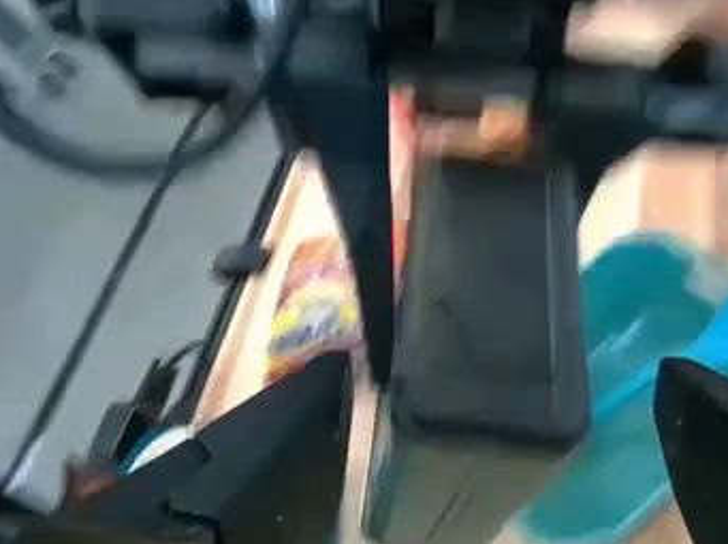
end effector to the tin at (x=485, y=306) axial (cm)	0.7
